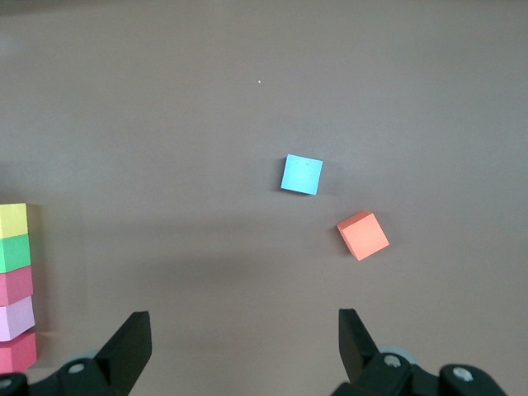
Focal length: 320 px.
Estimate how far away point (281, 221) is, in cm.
60.9
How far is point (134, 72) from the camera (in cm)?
60.0
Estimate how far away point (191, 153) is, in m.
0.60
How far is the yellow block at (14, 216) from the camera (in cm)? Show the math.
Real span ≈ 6.0 cm
Opposite edges: (14, 204), (14, 236)
Span in the image = 236 - 204 = 32 px
Distance = focal length × real span / span in the image = 320 × 6.0 / 32 = 60.0 cm
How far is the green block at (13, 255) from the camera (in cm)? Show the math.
Real span ≈ 6.2 cm
Opposite edges: (12, 236), (15, 269)
Span in the image = √((15 - 12)² + (269 - 236)²) = 33 px
Distance = focal length × real span / span in the image = 320 × 6.2 / 33 = 60.1 cm
